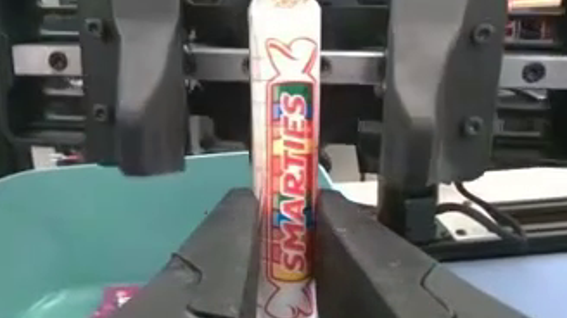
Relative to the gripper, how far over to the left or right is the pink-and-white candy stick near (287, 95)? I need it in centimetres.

Left 0.2cm

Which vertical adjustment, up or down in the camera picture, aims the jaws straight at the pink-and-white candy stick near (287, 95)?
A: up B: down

A

